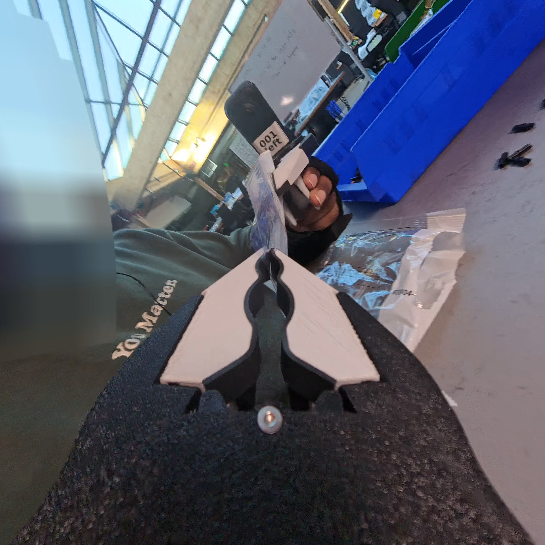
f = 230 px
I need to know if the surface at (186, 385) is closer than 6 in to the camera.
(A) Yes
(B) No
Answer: (A)
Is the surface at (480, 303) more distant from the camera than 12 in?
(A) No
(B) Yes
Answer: (A)
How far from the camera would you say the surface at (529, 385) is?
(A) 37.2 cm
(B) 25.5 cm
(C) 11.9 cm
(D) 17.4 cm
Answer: (C)
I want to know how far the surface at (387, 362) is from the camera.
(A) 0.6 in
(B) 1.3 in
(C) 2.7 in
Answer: (C)
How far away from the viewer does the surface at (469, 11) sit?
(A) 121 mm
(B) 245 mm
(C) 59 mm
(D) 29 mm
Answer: (B)
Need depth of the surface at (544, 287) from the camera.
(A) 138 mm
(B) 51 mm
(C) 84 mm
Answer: (A)
